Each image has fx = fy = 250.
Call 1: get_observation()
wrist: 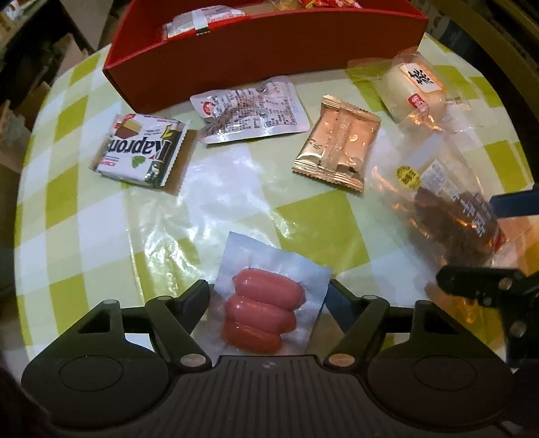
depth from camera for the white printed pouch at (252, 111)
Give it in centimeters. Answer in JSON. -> {"estimate_cm": 17.9}
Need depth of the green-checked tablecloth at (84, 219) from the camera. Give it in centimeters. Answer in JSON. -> {"estimate_cm": 17.7}
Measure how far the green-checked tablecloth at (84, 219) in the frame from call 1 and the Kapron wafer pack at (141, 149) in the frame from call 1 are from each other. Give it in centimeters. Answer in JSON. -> {"estimate_cm": 8.2}
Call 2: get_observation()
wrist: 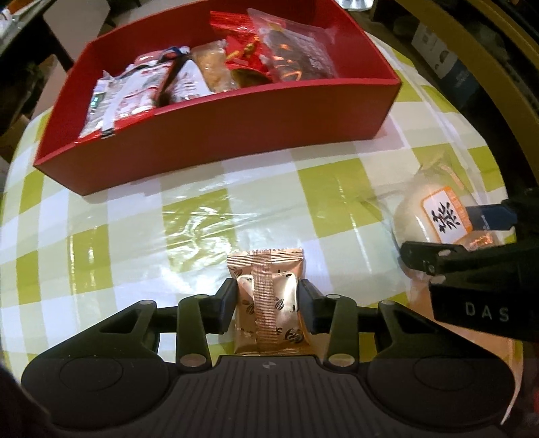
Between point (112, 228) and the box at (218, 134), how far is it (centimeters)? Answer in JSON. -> {"estimate_cm": 11.9}
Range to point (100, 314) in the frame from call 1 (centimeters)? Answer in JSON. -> {"estimate_cm": 7.5}
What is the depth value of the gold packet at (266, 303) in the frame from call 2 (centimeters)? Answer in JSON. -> {"estimate_cm": 14.5}
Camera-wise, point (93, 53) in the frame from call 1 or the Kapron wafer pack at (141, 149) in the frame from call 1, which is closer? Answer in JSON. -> {"estimate": "Kapron wafer pack at (141, 149) in the frame from call 1"}
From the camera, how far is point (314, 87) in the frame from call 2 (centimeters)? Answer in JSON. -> {"estimate_cm": 13.2}
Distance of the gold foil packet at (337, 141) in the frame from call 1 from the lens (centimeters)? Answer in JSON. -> {"estimate_cm": 17.1}
